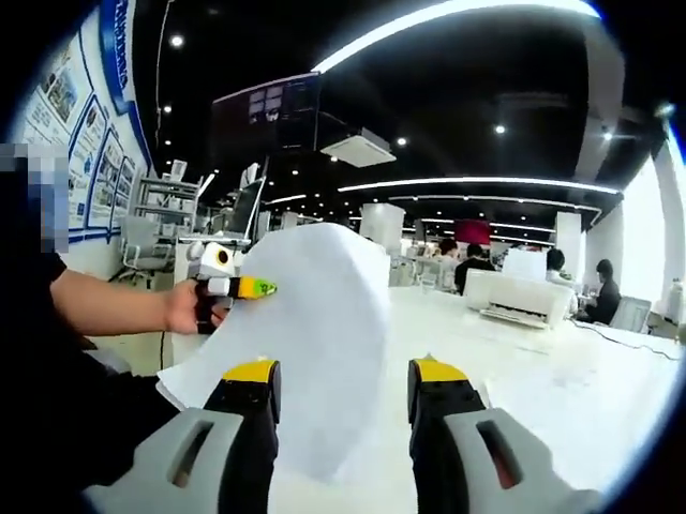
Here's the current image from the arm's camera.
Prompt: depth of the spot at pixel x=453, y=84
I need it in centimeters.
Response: 169.9 centimeters

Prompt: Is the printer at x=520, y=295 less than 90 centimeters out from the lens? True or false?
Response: true

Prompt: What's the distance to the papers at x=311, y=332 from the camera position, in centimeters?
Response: 23.2 centimeters

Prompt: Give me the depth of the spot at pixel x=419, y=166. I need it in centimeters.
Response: 392.5 centimeters

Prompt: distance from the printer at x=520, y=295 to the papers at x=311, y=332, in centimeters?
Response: 74.2 centimeters

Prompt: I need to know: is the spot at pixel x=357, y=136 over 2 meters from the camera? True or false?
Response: true

